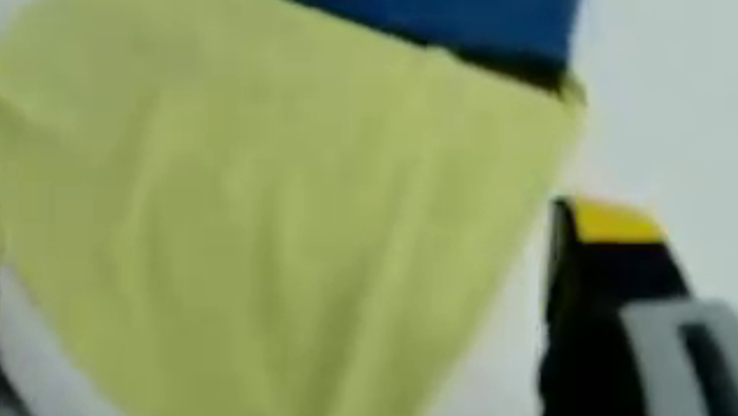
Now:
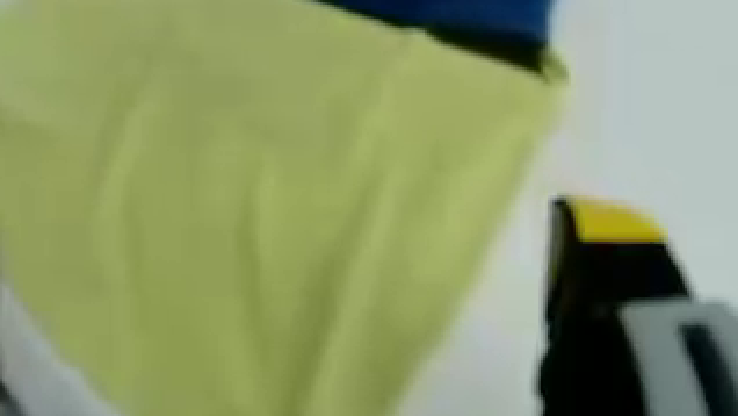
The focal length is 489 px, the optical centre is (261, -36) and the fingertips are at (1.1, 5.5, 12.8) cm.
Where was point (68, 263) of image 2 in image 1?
[85, 269]
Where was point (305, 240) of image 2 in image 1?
[327, 247]
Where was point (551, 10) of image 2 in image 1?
[571, 31]
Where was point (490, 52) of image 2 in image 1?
[511, 72]
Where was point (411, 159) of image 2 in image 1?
[435, 174]
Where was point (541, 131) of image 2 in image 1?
[564, 151]
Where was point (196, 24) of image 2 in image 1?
[216, 34]
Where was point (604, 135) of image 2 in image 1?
[623, 155]
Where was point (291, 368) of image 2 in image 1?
[313, 371]
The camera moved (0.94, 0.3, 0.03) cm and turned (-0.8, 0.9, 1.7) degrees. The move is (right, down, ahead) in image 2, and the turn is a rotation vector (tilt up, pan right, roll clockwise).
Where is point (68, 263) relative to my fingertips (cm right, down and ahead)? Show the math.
Same point in image 1: (85, 269)
Lens distortion: too large to triangulate
Depth ~ 17.5 cm
Right of the camera ~ -8.5 cm
Down from the camera ~ 13.3 cm
From the fingertips = (right, down, depth) - fingertips = (-8.5, 13.3, 17.5) - (1.1, 5.5, 12.8) = (-9.6, 7.8, 4.7) cm
Between the fingers? no
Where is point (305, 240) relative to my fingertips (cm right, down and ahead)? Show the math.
Same point in image 1: (327, 247)
Lens distortion: too large to triangulate
Depth ~ 17.3 cm
Right of the camera ~ 1.8 cm
Down from the camera ~ 11.0 cm
From the fingertips = (right, down, depth) - fingertips = (1.8, 11.0, 17.3) - (1.1, 5.5, 12.8) = (0.7, 5.5, 4.5) cm
Between the fingers? no
